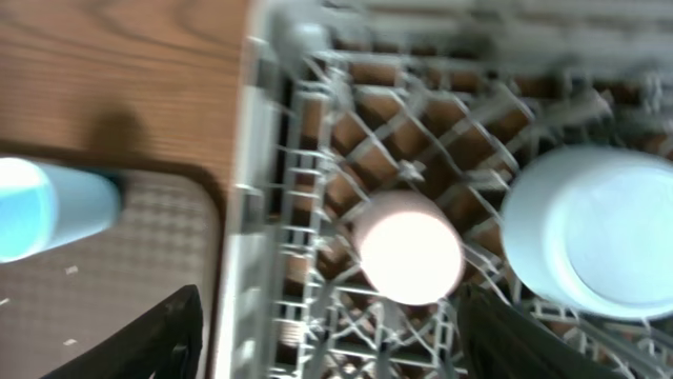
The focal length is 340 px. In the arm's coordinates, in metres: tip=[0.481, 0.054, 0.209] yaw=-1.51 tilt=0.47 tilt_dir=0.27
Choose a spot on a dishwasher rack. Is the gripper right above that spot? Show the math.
Dishwasher rack: pixel (416, 98)
Spot straight below the gripper: (355, 245)
Gap right in the picture ≈ 0.050 m
Gap up in the picture ≈ 0.117 m
Picture right, in the arm's axes = (cos(yaw), sin(yaw)) = (cos(-1.51), sin(-1.51)) = (0.061, -0.998)
Picture up, in the arm's axes = (-sin(yaw), cos(yaw)) = (0.998, 0.061)
Move = gap right · picture right + gap up · picture up = 0.050 · (0.061, -0.998) + 0.117 · (0.998, 0.061) = (0.120, -0.043) m
Goal = tip + move = (0.481, 0.054) + (0.120, -0.043) = (0.601, 0.011) m
Distance to move = √(0.120² + (-0.043)²) = 0.127 m
Lined up (within 0.02 m)? 0.127 ≥ 0.02, so no
